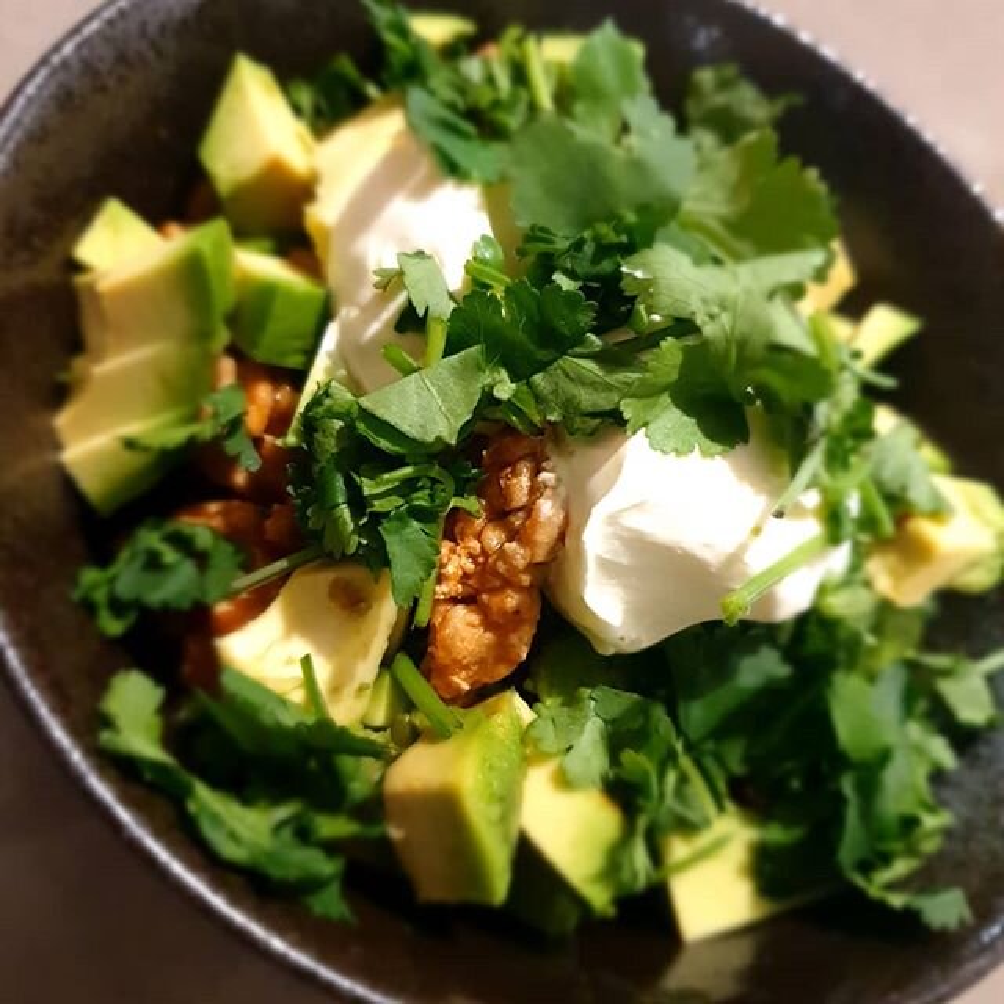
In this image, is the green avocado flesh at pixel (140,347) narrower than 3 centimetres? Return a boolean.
True
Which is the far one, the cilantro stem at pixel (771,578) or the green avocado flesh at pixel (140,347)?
The green avocado flesh
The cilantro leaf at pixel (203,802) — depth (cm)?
27.6 centimetres
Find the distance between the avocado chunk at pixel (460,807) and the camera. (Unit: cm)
25.8 centimetres
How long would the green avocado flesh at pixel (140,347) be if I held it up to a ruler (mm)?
41 millimetres
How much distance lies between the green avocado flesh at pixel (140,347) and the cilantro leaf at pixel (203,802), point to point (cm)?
6.7 centimetres
